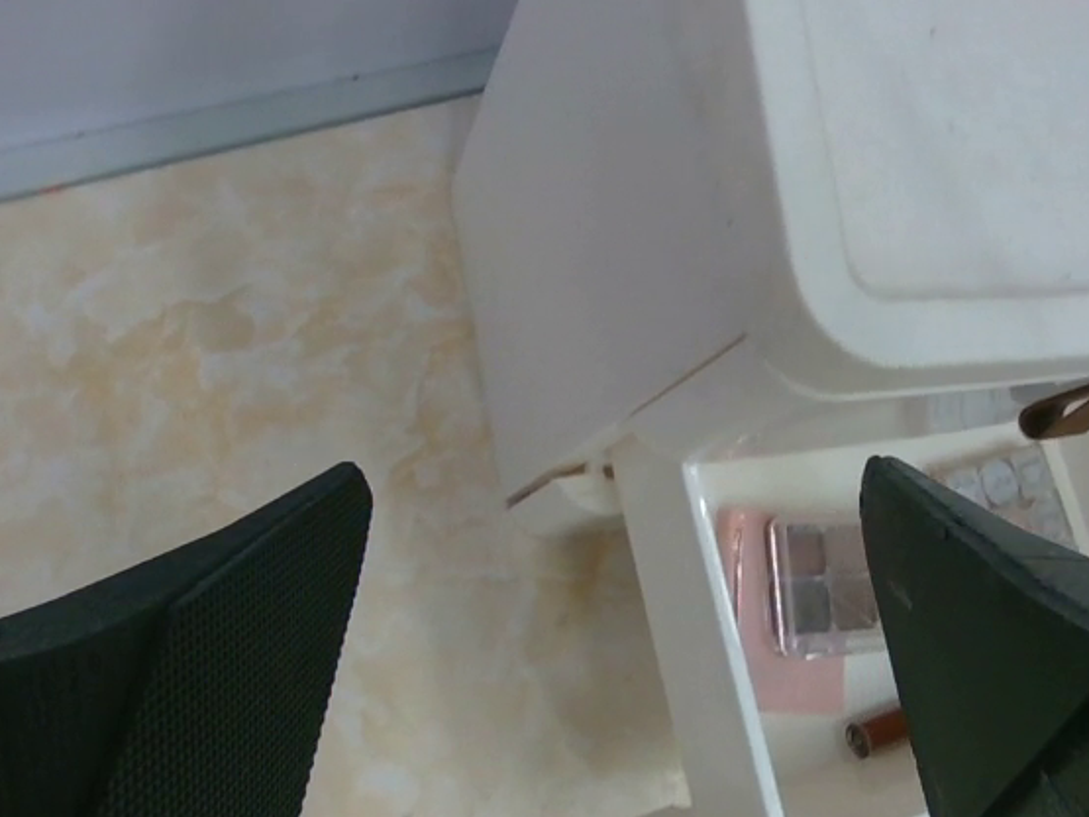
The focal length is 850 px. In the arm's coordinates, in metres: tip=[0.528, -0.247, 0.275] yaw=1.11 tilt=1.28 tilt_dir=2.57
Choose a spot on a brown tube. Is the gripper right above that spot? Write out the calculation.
Brown tube: at (880, 731)
Where the gripper would land: (423, 619)
Error right in the image ≈ 0.165 m
Error up in the image ≈ -0.043 m
Image right, in the arm's axes = (cos(yaw), sin(yaw)) = (cos(1.11), sin(1.11)) = (0.445, 0.896)
Image up, in the arm's axes = (-sin(yaw), cos(yaw)) = (-0.896, 0.445)
Move = error right · image right + error up · image up = 0.165 · (0.445, 0.896) + (-0.043) · (-0.896, 0.445) = (0.112, 0.129) m
New position = tip + move = (0.528, -0.247) + (0.112, 0.129) = (0.640, -0.118) m
Length of the move = √(0.112² + 0.129²) = 0.171 m
Lined up (within 0.02 m)? 0.171 ≥ 0.02, so no
